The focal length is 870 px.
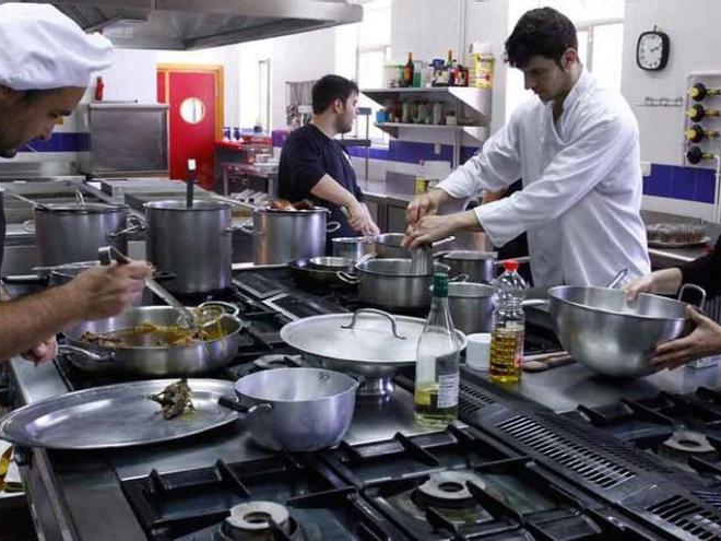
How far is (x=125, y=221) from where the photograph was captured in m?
3.01

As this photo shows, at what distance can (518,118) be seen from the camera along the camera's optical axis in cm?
295

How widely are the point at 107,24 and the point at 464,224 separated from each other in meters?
2.11

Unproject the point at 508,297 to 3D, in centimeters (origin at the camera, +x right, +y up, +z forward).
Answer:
(31, -6, 181)

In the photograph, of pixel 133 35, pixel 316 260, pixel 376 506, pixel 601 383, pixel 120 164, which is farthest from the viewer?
pixel 120 164

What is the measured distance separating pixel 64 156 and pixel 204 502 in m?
6.99

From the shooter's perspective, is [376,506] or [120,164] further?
[120,164]

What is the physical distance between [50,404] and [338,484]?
1.99ft

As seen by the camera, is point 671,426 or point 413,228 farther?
point 413,228

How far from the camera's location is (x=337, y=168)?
4.02 meters

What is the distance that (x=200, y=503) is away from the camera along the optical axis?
1.26m

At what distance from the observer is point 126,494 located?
4.09ft

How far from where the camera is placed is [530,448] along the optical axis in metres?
1.43

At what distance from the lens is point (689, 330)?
5.60 ft

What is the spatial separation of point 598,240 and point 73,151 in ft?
20.0

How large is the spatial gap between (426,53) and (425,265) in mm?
5151

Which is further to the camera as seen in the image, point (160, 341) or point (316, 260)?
point (316, 260)

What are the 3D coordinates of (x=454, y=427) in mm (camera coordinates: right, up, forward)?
(163, -271, 1487)

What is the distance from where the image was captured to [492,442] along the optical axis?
144cm

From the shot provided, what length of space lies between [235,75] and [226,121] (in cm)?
62

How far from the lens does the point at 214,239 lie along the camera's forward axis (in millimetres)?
2490

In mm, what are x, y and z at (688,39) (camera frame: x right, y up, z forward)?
(1801, 1265, 4693)

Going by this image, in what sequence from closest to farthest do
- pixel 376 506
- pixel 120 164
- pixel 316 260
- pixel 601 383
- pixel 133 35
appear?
pixel 376 506, pixel 601 383, pixel 316 260, pixel 133 35, pixel 120 164
